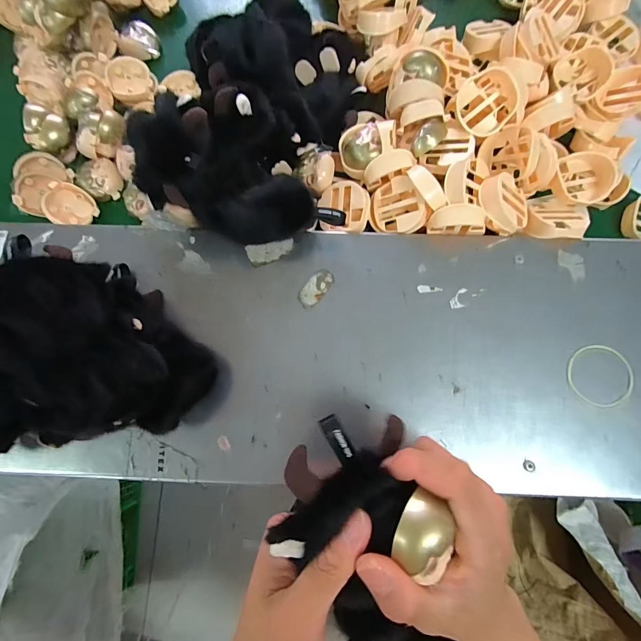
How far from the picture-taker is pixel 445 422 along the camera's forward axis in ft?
1.01

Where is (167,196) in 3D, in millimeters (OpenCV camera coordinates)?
(-134, -109, 307)

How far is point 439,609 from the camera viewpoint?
0.18 meters

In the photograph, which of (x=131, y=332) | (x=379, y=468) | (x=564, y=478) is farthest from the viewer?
(x=564, y=478)

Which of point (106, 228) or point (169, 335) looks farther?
point (106, 228)

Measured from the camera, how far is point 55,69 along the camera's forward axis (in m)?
0.40

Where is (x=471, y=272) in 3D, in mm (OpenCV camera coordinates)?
(148, -47, 343)

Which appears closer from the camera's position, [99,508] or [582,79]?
[582,79]

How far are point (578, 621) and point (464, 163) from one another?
645mm

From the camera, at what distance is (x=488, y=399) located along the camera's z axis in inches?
12.35

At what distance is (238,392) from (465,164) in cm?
29.6

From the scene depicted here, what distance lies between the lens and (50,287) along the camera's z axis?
23.7cm

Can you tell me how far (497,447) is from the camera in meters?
0.30

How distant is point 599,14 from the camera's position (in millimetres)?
413

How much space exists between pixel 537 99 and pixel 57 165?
526 mm

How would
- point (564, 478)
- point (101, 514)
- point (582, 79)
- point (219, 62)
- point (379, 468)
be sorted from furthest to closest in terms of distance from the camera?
point (101, 514), point (582, 79), point (219, 62), point (564, 478), point (379, 468)

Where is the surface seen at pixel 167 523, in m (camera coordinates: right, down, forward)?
(-0.402, 0.531, 0.914)

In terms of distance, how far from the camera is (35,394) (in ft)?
0.77

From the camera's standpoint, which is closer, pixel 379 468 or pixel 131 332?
pixel 379 468

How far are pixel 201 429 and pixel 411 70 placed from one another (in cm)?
39.6

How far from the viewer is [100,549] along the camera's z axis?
22.44 inches

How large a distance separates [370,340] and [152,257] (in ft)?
0.76

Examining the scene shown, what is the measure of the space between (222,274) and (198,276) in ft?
0.08
